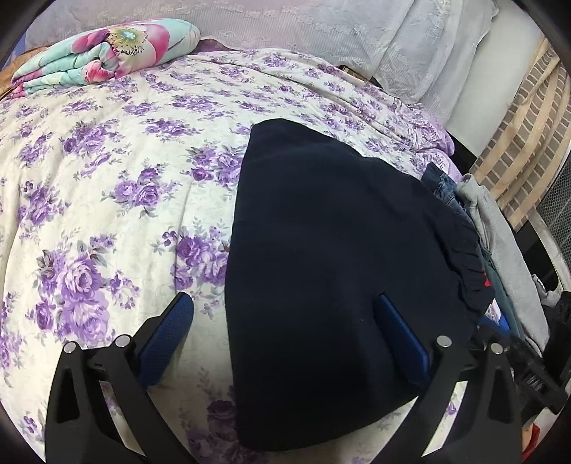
**Question:** Which is nearest the camera out of the spot at pixel x=216, y=283 and the spot at pixel x=388, y=109?
**Answer:** The spot at pixel x=216, y=283.

**Question:** Find a purple-flowered bedspread and give the pixel.
**Answer:** x=106, y=171

